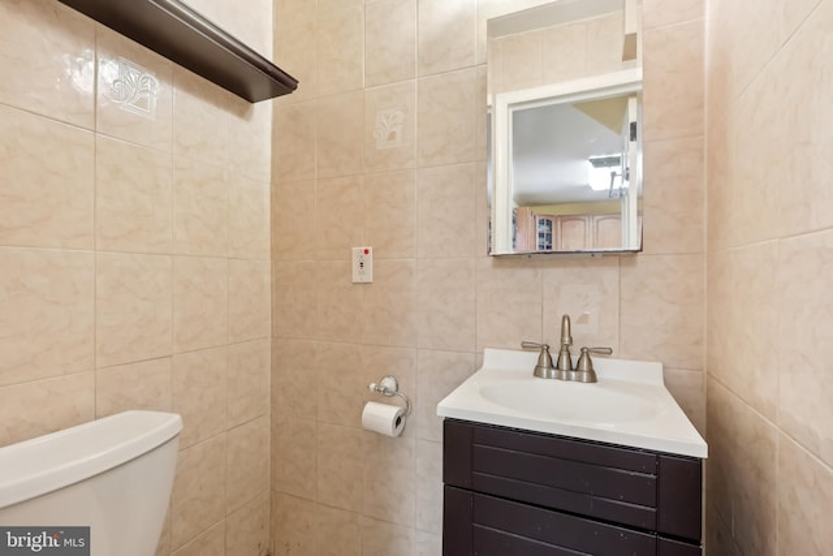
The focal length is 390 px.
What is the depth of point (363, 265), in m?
1.401
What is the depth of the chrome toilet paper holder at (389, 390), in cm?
132.3
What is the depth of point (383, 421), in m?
1.250
